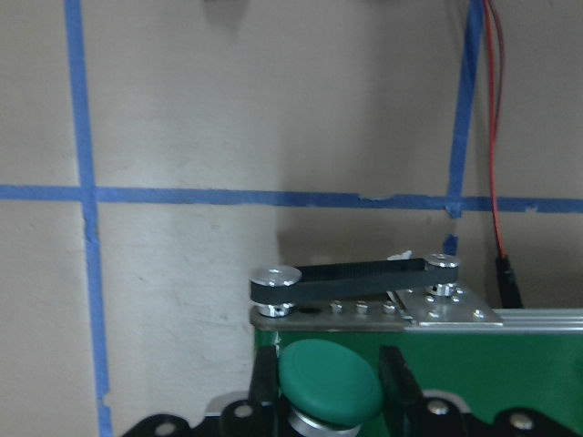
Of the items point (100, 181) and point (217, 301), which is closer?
point (100, 181)

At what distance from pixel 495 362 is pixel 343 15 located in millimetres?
195

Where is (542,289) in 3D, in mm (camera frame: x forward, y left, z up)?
(280, -164, -48)

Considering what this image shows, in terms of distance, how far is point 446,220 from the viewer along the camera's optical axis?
265 millimetres

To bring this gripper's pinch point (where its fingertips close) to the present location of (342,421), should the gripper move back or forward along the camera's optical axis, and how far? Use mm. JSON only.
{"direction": "back", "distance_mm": 34}

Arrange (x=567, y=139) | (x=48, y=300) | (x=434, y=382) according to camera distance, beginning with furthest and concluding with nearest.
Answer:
(x=48, y=300), (x=567, y=139), (x=434, y=382)

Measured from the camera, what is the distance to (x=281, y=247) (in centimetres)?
26.7

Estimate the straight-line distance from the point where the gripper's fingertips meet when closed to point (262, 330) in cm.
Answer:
3.6

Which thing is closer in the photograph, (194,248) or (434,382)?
(434,382)

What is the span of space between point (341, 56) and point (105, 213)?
0.558ft

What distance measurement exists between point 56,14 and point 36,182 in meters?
0.097

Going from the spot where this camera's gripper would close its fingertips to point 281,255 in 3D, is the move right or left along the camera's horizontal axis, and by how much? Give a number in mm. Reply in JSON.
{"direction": "left", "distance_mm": 21}

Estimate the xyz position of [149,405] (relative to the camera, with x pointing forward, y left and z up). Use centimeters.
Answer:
(29.9, 10.4, -13.4)

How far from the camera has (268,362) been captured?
0.143 metres

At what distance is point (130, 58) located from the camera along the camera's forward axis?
236 mm

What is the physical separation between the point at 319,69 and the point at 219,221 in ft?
0.355

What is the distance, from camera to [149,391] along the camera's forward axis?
0.296 metres

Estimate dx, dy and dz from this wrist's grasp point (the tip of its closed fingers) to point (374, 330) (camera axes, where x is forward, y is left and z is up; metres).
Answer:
(0.025, -0.023, 0.009)

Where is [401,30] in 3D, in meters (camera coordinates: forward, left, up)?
(0.235, -0.059, 0.105)

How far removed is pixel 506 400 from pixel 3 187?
0.990ft

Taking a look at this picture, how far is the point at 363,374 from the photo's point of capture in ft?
0.467

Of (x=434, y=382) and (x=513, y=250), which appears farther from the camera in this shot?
(x=513, y=250)

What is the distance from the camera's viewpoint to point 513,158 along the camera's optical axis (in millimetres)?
257

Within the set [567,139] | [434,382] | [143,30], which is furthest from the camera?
[567,139]

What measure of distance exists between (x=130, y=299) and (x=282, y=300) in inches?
5.38

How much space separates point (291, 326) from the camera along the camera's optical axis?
184 millimetres

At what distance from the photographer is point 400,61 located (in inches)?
9.45
